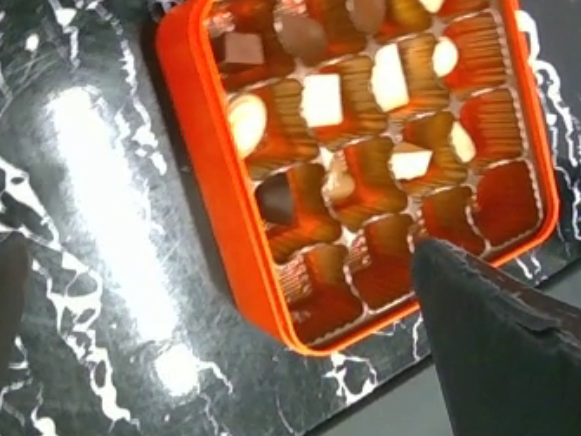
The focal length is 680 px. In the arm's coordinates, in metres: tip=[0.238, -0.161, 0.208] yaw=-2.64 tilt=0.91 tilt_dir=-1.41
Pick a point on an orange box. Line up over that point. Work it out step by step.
Orange box: pixel (321, 273)
Going straight down, the gripper lands at: (62, 188)
Gap right in the picture ≈ 0.139 m
Gap up in the picture ≈ -0.048 m
Picture right, in the arm's axes = (cos(yaw), sin(yaw)) = (cos(-2.64), sin(-2.64)) = (-0.877, -0.481)
Picture up, in the arm's axes = (-sin(yaw), cos(yaw)) = (0.481, -0.877)
Move = gap right · picture right + gap up · picture up = 0.139 · (-0.877, -0.481) + (-0.048) · (0.481, -0.877) = (-0.145, -0.025) m
Goal = tip + move = (0.238, -0.161) + (-0.145, -0.025) = (0.093, -0.186) m
Distance to move = √((-0.145)² + (-0.025)²) = 0.147 m
Lined up to begin with (within 0.02 m)? 0.147 ≥ 0.02, so no
